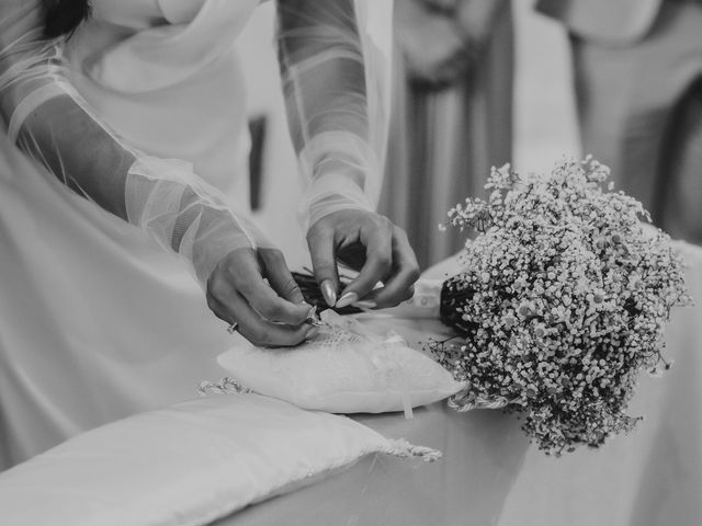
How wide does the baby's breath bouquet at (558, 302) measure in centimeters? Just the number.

27.0

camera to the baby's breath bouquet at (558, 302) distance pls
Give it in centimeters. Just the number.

114.7

